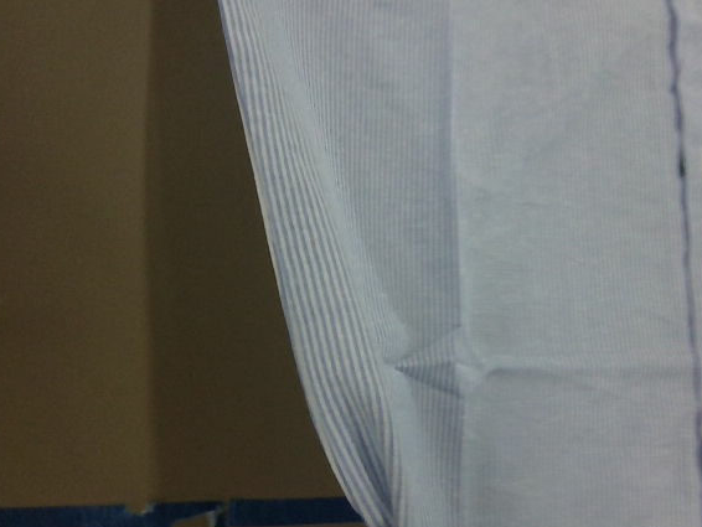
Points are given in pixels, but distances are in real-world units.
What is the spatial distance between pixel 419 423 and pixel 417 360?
26 millimetres

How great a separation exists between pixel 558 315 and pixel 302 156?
0.15 metres

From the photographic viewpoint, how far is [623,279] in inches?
10.92

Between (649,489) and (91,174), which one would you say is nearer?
(91,174)

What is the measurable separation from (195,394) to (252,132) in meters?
0.10

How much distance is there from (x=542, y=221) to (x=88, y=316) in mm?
203

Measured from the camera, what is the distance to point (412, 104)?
26.9 centimetres

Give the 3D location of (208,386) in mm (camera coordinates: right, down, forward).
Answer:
(-56, 48, 228)

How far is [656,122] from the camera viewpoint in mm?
298

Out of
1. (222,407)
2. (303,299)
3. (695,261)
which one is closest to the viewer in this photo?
(303,299)

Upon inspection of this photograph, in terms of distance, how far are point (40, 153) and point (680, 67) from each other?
31.8 cm

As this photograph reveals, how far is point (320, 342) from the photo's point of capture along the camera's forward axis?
16.8cm

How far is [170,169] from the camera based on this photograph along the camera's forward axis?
0.24m

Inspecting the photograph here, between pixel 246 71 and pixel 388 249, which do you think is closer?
pixel 246 71

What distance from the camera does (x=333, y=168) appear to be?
255 millimetres

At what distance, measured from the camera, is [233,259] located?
0.24 metres

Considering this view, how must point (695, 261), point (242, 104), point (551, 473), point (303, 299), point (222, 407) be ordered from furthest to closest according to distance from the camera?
point (695, 261), point (551, 473), point (222, 407), point (242, 104), point (303, 299)

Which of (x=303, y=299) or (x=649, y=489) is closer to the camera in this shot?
(x=303, y=299)

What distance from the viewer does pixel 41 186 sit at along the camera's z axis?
9.03 inches

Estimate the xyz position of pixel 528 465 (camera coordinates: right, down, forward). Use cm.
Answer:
(7.7, 8.8, 24.9)

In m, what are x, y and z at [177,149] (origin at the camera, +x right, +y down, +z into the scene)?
(-0.073, -0.048, 0.244)

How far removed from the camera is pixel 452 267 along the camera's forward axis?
25.7 centimetres

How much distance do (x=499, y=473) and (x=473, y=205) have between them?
4.67 inches
